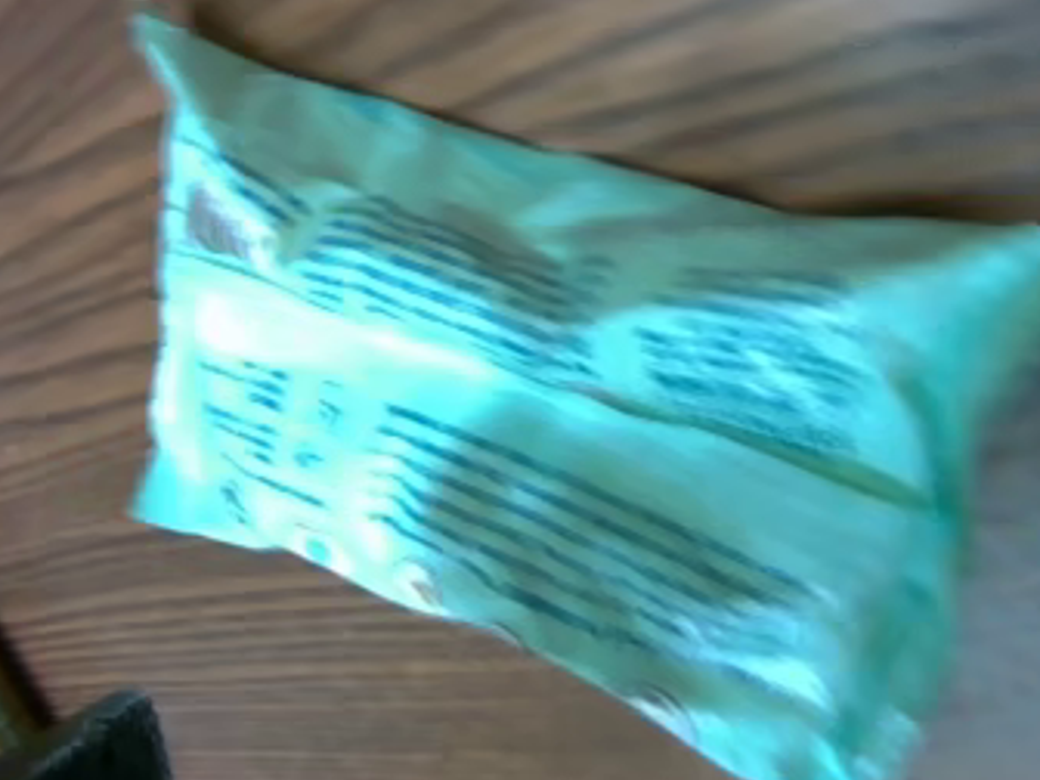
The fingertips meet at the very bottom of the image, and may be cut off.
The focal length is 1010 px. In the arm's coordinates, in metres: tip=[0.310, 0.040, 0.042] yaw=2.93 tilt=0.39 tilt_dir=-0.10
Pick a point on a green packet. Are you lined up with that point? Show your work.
Green packet: pixel (583, 397)
Where the gripper would land: (708, 606)
Offset right in the image ≈ -0.019 m
Offset up in the image ≈ 0.018 m
Image right, in the arm's axes = (cos(yaw), sin(yaw)) = (cos(2.93), sin(2.93)) = (-0.978, 0.210)
Image up, in the arm's axes = (-sin(yaw), cos(yaw)) = (-0.210, -0.978)
Move = offset right · image right + offset up · image up = -0.019 · (-0.978, 0.210) + 0.018 · (-0.210, -0.978) = (0.015, -0.022) m
Goal = tip + move = (0.310, 0.040) + (0.015, -0.022) = (0.325, 0.018) m
Distance to move = √(0.015² + (-0.022)²) = 0.027 m
Lined up (within 0.02 m)? 0.027 ≥ 0.02, so no
